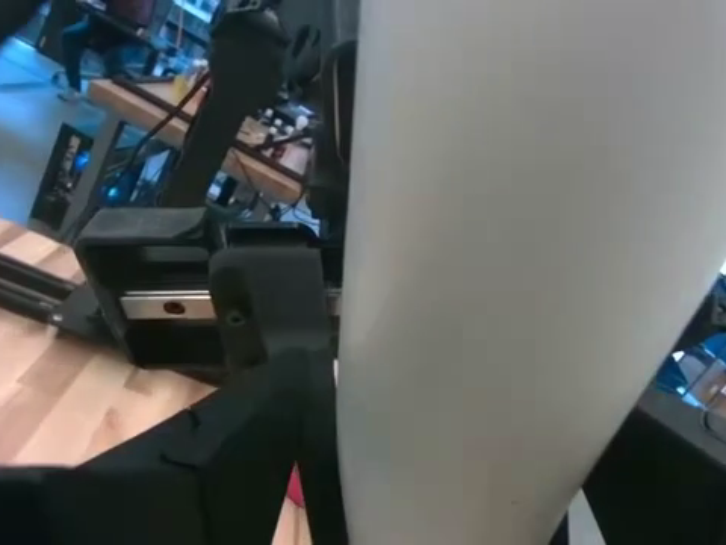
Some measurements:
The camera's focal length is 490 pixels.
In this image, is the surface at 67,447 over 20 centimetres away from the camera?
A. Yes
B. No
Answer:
A.
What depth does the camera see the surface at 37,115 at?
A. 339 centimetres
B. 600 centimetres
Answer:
A.
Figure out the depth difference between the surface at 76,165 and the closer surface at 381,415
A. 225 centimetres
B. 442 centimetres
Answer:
A.
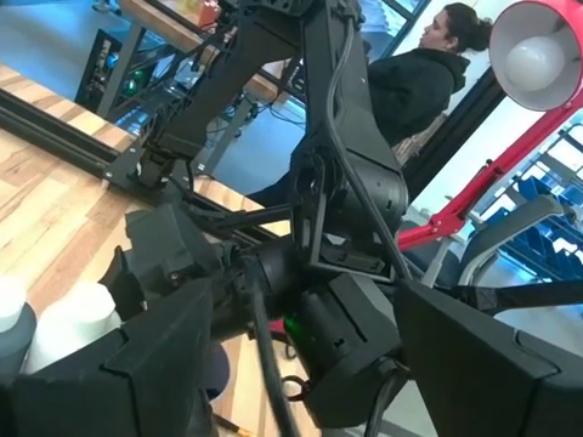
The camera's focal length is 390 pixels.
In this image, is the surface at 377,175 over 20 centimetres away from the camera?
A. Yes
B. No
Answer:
A.
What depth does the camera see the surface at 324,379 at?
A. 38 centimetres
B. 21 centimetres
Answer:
B.
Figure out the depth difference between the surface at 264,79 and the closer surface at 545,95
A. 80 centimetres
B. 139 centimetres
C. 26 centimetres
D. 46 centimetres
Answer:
B.
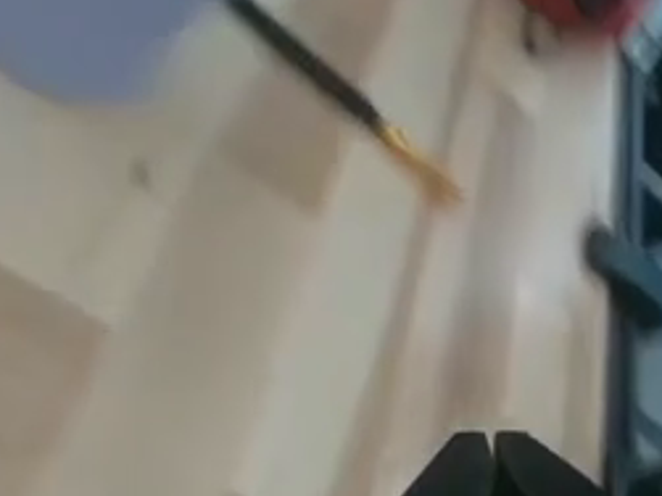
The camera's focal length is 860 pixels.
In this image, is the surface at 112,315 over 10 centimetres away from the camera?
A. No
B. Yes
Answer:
B.
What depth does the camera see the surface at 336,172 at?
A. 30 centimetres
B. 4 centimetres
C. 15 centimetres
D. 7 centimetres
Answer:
A.
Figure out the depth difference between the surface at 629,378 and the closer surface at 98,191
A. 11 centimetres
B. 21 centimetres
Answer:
A.
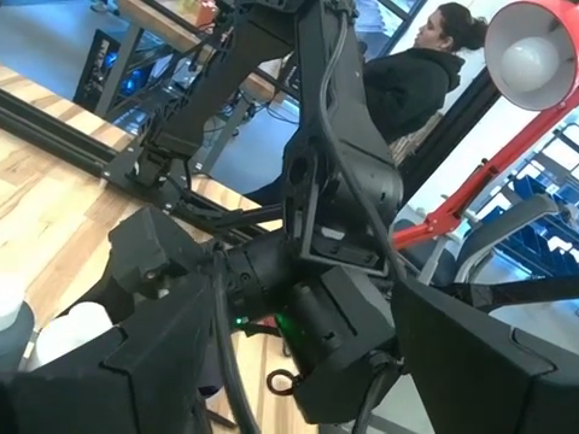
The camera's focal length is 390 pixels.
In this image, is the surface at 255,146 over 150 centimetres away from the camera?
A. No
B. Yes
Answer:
B.
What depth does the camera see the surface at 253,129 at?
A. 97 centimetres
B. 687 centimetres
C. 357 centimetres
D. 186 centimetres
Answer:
C.
